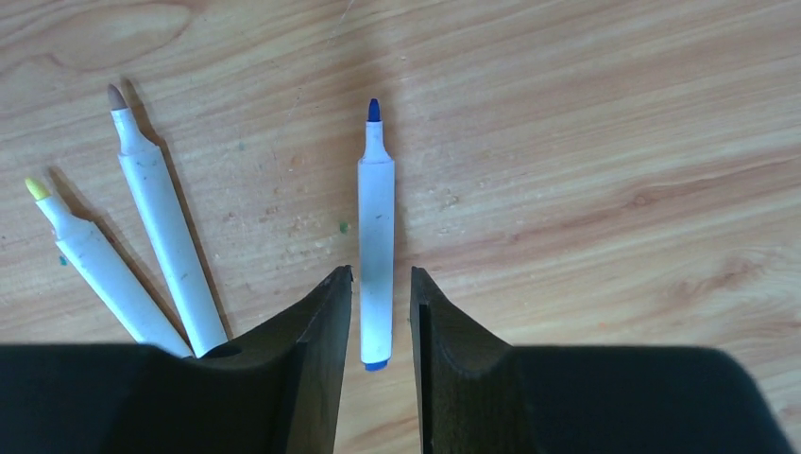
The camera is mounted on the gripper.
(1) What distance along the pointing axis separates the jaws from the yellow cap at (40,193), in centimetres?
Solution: 1.0
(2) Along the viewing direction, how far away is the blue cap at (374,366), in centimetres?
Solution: 17.0
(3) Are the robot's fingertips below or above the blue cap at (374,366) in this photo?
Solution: above
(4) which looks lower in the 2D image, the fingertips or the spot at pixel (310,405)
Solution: the spot at pixel (310,405)
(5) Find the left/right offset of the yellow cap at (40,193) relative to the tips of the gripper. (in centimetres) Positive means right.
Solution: -11.0
